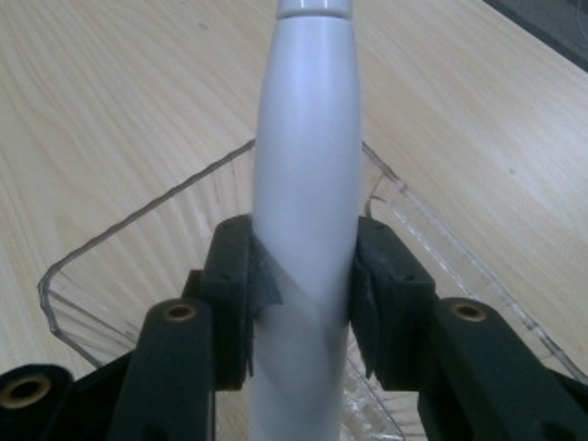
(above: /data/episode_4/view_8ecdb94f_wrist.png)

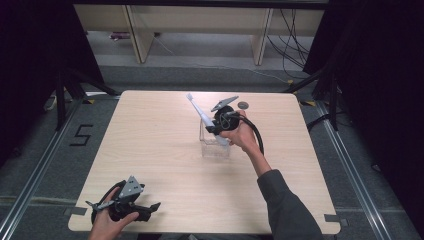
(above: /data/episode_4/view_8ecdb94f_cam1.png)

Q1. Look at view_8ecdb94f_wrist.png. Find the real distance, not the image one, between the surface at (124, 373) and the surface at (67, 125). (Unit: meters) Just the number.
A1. 0.221

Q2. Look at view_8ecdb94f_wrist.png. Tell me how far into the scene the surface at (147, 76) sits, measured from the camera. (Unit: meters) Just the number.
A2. 0.260

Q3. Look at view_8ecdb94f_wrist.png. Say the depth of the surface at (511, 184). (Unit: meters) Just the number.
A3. 0.247

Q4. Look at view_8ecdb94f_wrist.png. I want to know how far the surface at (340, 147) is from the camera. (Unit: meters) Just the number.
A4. 0.085

